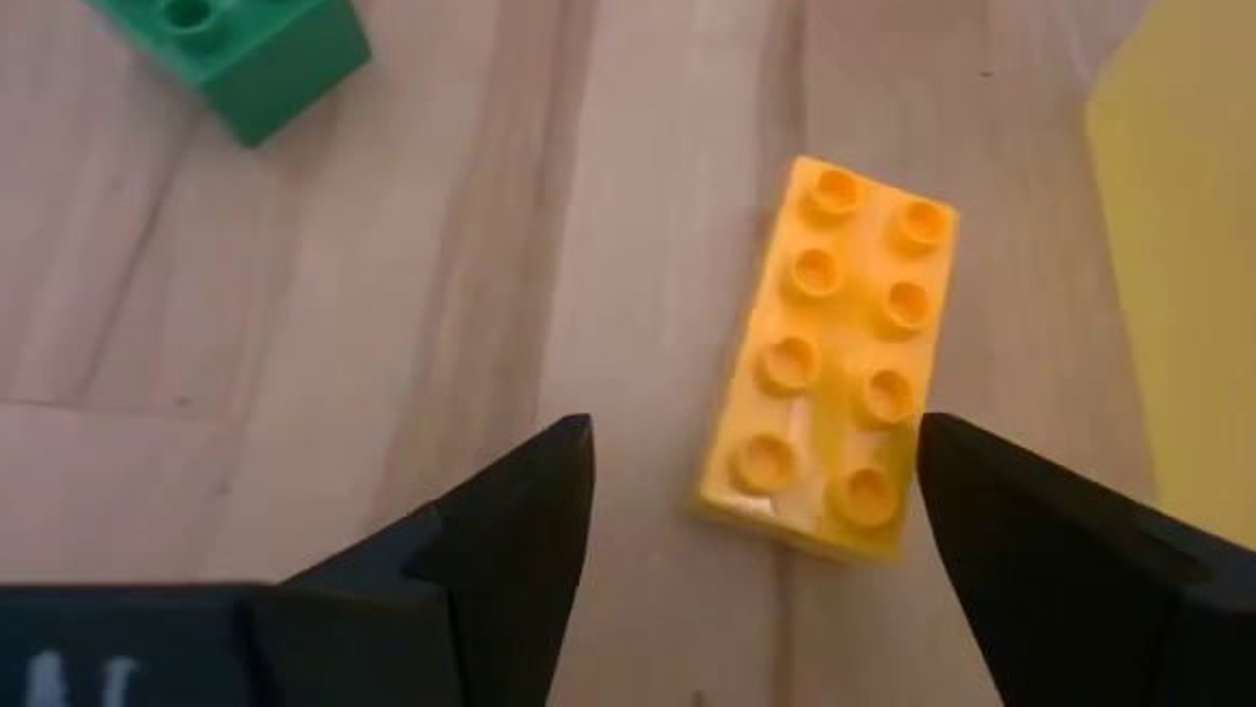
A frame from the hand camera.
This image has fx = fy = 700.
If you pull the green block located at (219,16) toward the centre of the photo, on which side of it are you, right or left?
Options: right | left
right
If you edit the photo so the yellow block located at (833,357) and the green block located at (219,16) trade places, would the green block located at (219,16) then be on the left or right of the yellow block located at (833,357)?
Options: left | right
right
